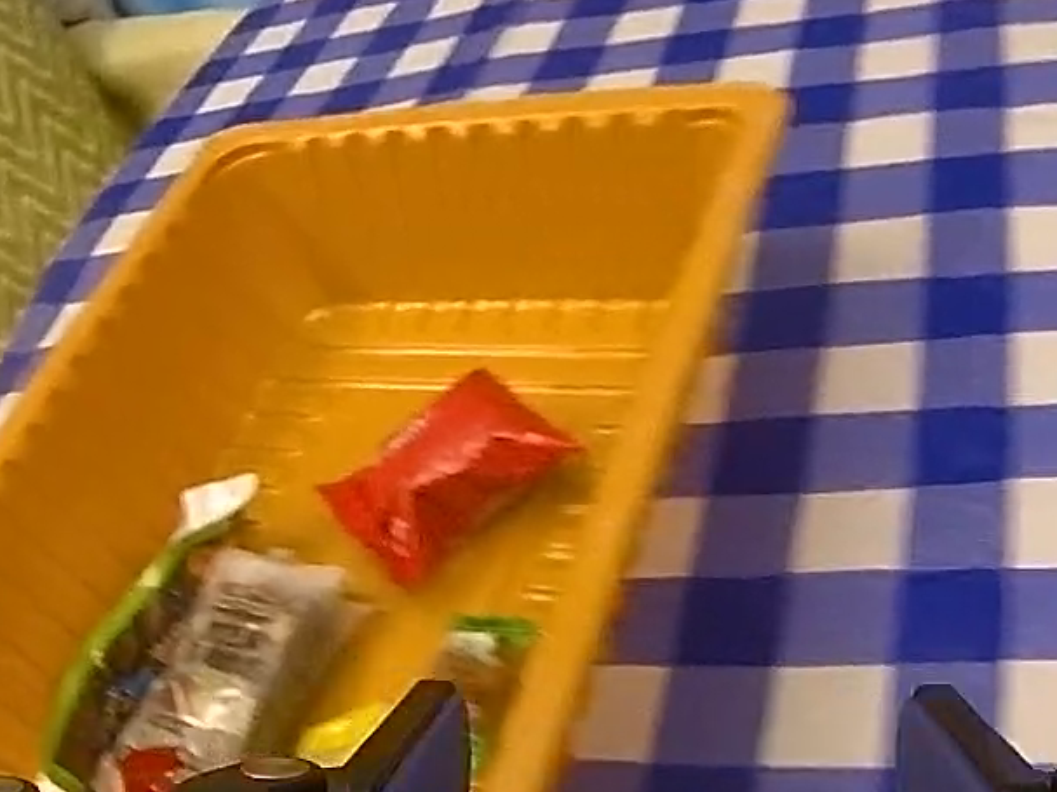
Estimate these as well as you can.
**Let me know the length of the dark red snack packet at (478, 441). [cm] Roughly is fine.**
6 cm

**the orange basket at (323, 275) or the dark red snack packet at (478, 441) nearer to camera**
The dark red snack packet

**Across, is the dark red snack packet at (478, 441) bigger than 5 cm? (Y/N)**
N

